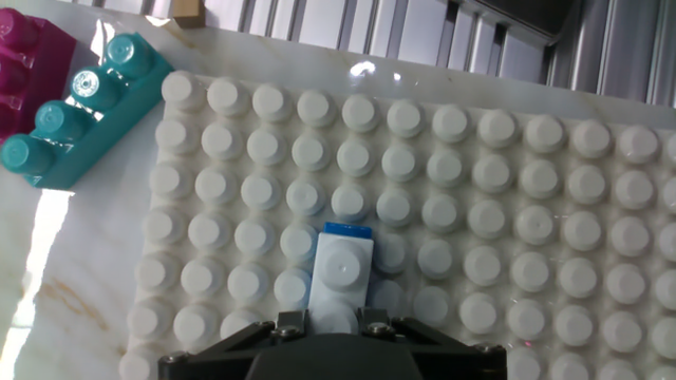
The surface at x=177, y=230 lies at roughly 0.33 meters from the camera.
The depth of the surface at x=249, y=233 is 0.32 meters.
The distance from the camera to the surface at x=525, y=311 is 0.32 meters.
